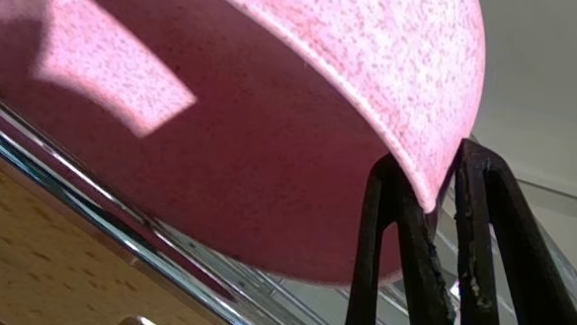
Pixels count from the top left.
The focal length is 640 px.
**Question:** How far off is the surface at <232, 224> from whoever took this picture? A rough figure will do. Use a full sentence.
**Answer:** From the lens, the surface at <232, 224> is about 18 cm away.

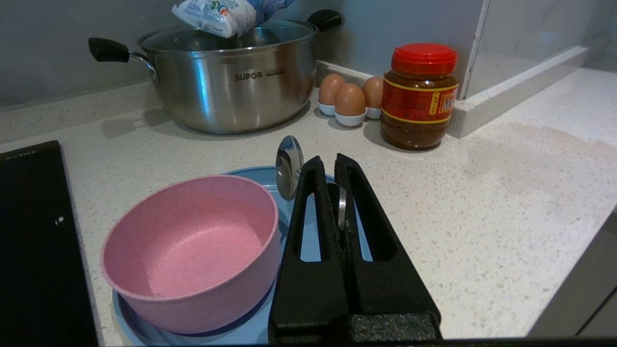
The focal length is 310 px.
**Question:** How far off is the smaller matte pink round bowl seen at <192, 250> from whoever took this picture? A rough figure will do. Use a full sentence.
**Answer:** From the lens, the smaller matte pink round bowl seen at <192, 250> is about 26 cm away.

